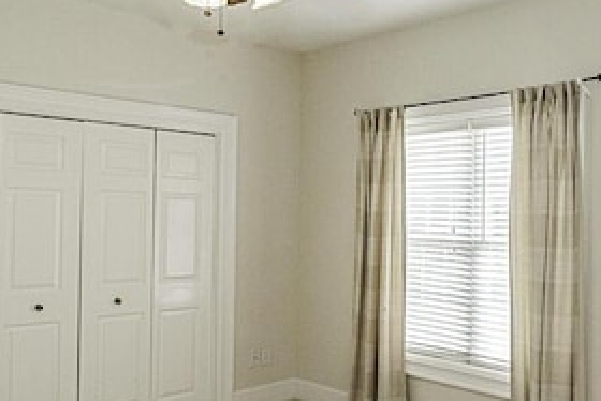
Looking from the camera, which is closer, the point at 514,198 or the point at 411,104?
the point at 514,198

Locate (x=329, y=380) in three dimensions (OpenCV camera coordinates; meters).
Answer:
(0.24, 1.39, 5.00)

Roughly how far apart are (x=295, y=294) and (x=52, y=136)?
7.03 feet

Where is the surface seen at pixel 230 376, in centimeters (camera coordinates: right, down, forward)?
(-49, 130, 489)

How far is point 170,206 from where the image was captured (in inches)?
185

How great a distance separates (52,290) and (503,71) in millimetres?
3028

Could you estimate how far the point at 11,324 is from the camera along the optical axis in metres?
4.06

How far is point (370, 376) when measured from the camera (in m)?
4.38

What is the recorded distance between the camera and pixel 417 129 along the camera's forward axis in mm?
4387

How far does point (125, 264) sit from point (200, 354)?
0.87 metres

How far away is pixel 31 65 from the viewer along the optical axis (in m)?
4.13

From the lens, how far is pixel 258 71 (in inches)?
202

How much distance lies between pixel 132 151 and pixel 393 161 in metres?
1.73

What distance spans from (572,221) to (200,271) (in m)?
2.65

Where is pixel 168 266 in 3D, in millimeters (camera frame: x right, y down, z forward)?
(-886, 468, 4686)

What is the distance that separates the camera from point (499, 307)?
3878 mm

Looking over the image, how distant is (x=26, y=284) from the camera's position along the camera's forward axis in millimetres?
4112

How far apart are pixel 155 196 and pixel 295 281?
4.41ft

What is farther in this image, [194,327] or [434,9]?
[194,327]

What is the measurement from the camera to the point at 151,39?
4.60 meters

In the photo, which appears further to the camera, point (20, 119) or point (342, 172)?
point (342, 172)
